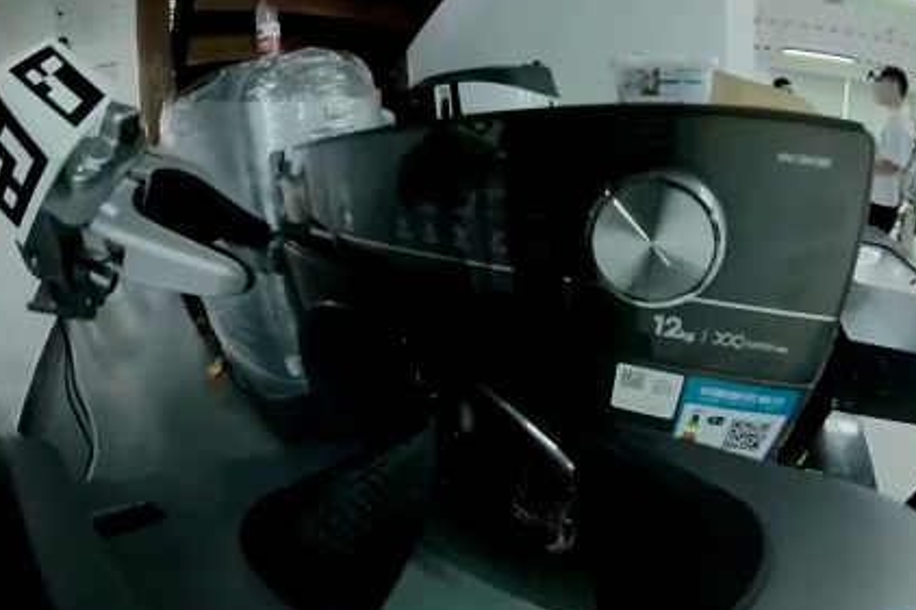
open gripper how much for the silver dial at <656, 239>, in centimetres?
A gripper closing on the silver dial at <656, 239> needs an opening of about 6.3 cm.
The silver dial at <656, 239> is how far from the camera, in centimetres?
From the viewpoint of this photo, the silver dial at <656, 239> is 14.2 cm away.
